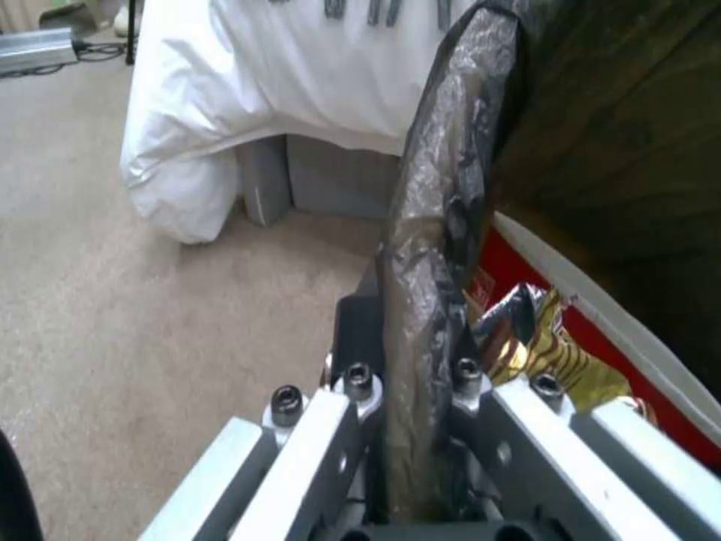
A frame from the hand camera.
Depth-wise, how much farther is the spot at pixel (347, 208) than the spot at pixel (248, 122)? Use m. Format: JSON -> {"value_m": 0.178}
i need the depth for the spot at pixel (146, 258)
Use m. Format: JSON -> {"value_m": 0.794}
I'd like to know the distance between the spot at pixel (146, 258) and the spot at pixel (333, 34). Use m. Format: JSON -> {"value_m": 0.547}
